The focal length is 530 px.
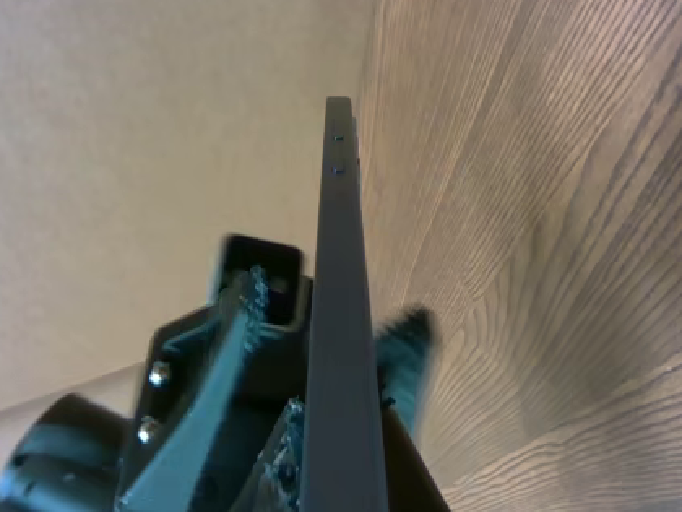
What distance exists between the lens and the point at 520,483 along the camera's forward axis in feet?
1.73

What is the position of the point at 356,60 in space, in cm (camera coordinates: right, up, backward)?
(1.6, 19.6, -52.4)

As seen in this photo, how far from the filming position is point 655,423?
0.33 m

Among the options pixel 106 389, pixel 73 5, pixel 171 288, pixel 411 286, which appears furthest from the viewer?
pixel 106 389

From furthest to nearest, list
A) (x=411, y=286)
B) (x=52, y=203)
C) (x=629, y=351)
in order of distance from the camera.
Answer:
1. (x=411, y=286)
2. (x=52, y=203)
3. (x=629, y=351)

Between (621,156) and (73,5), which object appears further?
(73,5)

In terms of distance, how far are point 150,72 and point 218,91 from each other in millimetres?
66

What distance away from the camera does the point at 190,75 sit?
1.510 feet

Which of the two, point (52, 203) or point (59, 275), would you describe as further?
point (59, 275)

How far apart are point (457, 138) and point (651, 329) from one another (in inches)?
8.02

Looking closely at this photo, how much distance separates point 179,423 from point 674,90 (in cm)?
26.3

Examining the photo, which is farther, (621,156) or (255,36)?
(255,36)

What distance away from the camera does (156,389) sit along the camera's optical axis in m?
0.19

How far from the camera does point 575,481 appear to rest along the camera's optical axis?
437mm

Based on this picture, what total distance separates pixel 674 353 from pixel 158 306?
0.64m

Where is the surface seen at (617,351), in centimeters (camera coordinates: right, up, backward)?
(18.3, -6.3, -34.2)

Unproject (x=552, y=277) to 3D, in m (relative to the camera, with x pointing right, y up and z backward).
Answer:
(0.153, -0.015, -0.376)

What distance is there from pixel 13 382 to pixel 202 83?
56.2 cm

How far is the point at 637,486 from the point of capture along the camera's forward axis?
370 mm

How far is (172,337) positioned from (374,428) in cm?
13.1

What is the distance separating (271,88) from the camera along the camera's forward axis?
1.669ft

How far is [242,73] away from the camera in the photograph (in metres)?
0.48

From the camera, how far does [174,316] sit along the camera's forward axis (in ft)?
2.62
